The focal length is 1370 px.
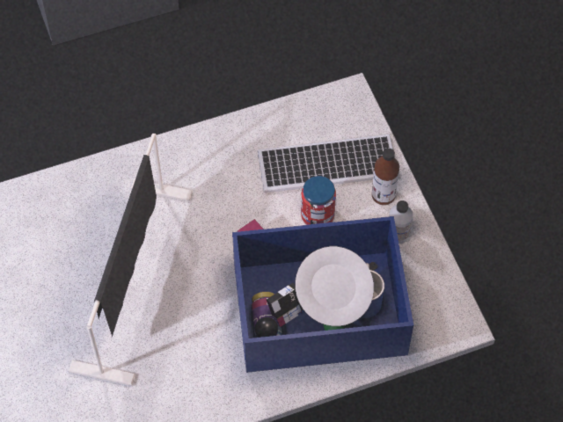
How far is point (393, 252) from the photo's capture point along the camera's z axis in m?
3.373

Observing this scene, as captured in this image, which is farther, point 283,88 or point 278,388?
point 283,88

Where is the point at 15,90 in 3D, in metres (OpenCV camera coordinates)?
(-0.916, -0.416, 4.723)

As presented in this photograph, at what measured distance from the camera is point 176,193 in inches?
141.62

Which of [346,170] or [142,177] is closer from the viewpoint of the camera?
[142,177]

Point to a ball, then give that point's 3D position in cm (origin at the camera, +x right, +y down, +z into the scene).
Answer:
[266, 327], at (-3.7, 27.8, 327.6)

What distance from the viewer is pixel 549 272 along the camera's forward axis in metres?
4.364

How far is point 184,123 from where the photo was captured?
4654mm

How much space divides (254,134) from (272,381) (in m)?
0.721

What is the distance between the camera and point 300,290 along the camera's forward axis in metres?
3.310

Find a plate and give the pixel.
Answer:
[334,286]

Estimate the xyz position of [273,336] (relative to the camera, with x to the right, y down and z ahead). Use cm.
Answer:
(-2.0, 29.4, 321.4)

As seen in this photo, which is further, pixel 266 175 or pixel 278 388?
pixel 266 175

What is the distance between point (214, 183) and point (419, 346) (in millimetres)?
702

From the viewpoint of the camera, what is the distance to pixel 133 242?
3.355m

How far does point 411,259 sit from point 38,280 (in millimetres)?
951

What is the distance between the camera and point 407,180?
363.3 centimetres

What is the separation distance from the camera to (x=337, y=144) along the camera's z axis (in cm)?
367.0

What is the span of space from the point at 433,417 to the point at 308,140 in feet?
3.240
